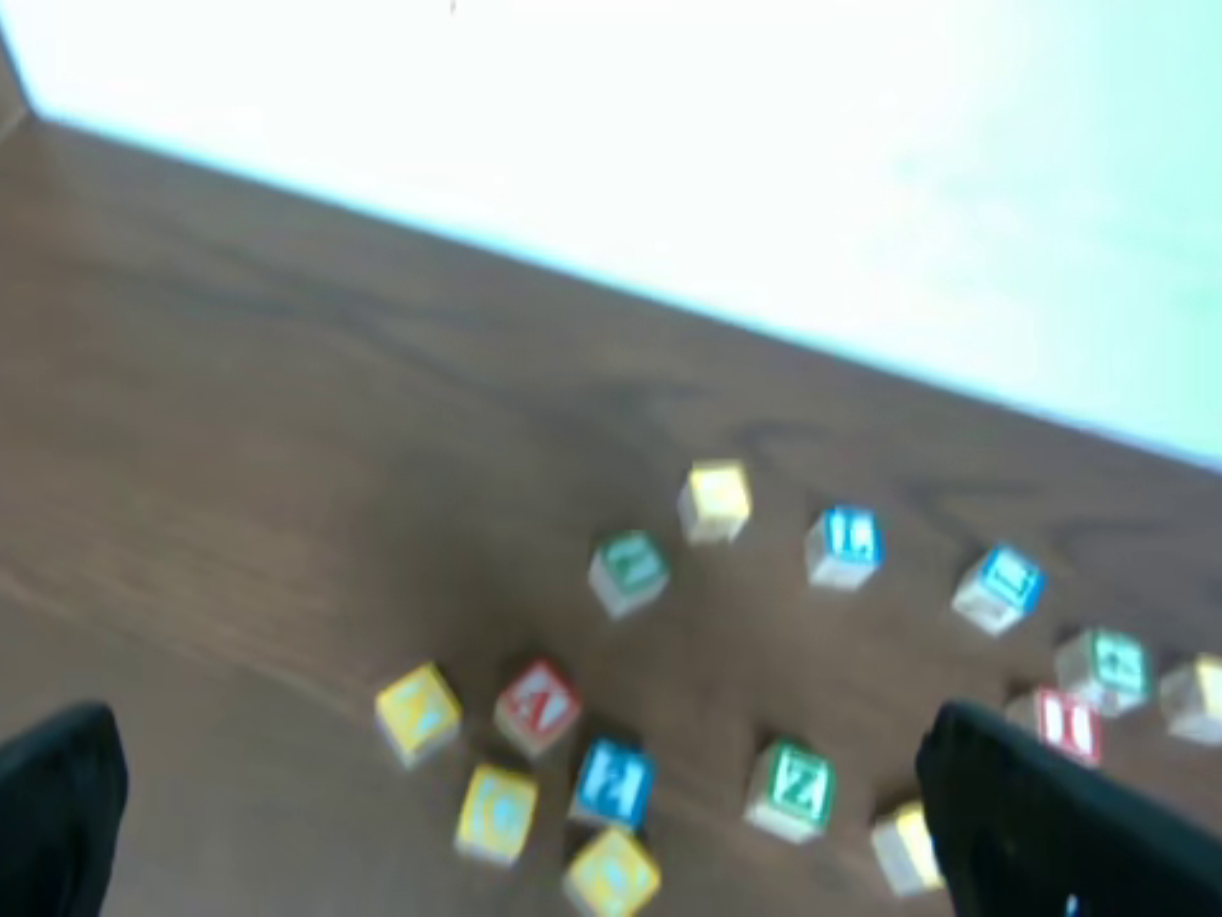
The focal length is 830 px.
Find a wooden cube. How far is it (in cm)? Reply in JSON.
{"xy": [500, 801], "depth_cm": 36.4}
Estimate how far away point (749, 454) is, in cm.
52.7
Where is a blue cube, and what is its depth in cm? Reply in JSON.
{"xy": [619, 773], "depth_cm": 37.6}
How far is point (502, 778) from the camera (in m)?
0.369
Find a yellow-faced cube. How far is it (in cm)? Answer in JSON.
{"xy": [716, 497], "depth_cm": 46.9}
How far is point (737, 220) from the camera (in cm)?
53.5
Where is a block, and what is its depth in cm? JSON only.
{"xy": [416, 704], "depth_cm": 38.5}
